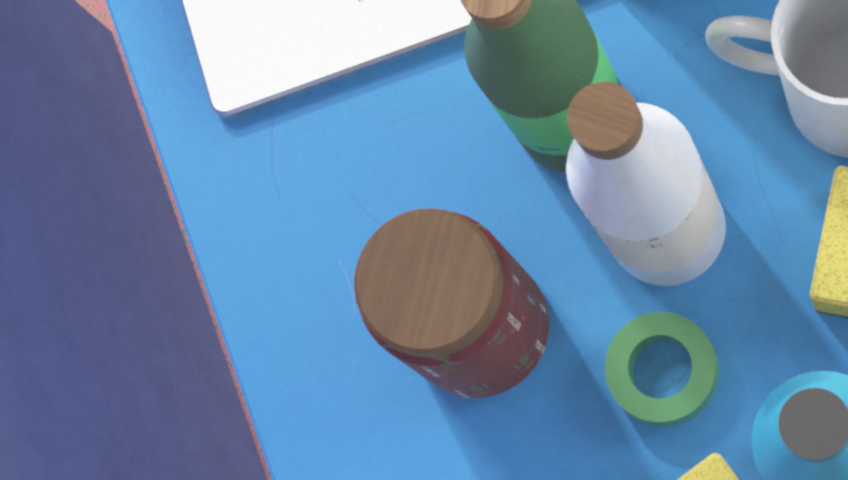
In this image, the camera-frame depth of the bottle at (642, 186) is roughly 1102 millimeters.
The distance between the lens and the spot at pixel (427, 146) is 1305 millimeters.
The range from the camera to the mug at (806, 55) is 1268 millimeters.
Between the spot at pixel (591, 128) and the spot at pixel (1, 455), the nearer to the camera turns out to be the spot at pixel (591, 128).
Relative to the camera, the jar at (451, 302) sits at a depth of 1146 millimeters.
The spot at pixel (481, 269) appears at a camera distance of 1147 millimeters.
